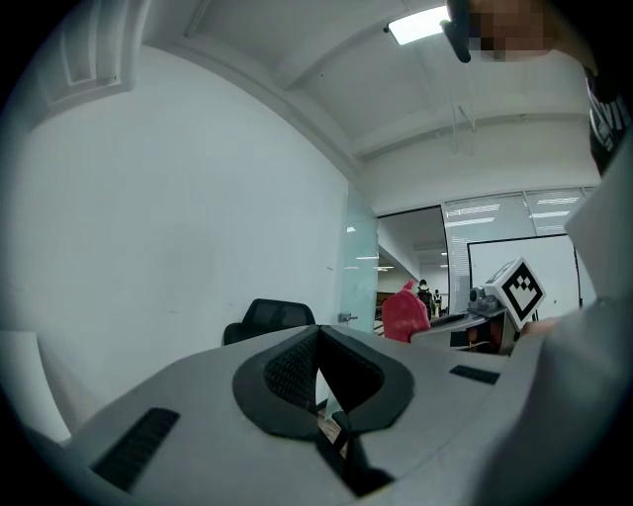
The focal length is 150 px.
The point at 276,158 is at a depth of 3.2 ft.
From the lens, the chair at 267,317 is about 2.3 ft away.
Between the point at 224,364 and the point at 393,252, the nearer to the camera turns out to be the point at 224,364.
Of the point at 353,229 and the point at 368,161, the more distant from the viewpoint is the point at 368,161.
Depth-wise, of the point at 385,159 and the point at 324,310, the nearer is the point at 324,310.
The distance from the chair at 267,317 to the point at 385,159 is 9.3 ft.
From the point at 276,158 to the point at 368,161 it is 7.1 ft.
